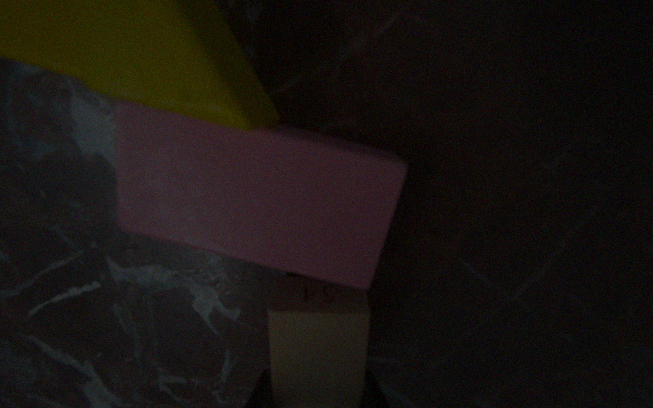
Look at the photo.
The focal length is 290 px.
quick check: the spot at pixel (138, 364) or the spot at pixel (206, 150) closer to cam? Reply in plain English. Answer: The nearer one is the spot at pixel (206, 150).
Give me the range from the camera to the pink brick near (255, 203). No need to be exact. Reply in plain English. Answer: Its depth is about 0.06 m.
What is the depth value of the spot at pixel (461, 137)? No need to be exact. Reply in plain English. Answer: The depth is 0.07 m.
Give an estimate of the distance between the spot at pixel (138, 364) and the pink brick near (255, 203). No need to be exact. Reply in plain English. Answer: I get 0.08 m.
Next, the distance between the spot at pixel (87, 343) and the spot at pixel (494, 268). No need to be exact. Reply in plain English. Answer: That's roughly 0.13 m.
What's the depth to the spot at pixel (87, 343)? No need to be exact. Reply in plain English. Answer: Somewhere near 0.10 m.
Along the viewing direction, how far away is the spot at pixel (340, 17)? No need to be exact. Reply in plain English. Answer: Roughly 0.07 m from the viewpoint.
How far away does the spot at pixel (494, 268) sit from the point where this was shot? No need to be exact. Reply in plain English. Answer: Depth: 0.08 m.
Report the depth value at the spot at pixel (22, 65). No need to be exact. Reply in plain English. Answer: Maybe 0.07 m.
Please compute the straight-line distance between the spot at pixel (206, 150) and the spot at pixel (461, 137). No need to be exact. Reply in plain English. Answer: About 0.06 m apart.
